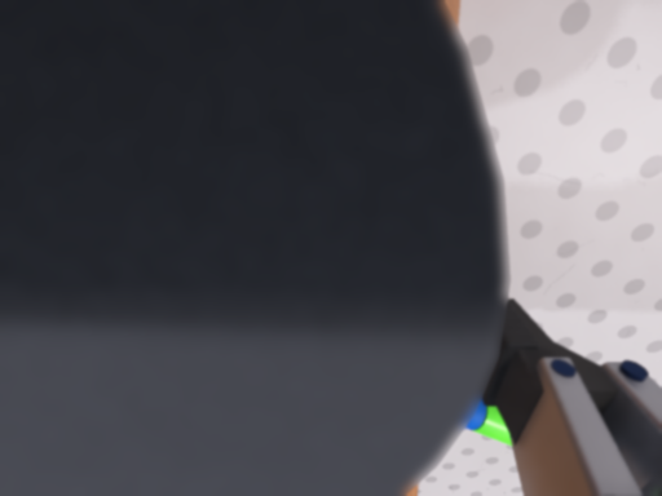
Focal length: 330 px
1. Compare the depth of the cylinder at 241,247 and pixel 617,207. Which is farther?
pixel 617,207
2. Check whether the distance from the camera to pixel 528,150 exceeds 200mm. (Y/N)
N
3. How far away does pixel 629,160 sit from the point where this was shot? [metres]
0.09m
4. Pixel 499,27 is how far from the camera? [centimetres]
8cm
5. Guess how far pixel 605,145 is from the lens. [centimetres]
9cm
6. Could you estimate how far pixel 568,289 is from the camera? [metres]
0.11m
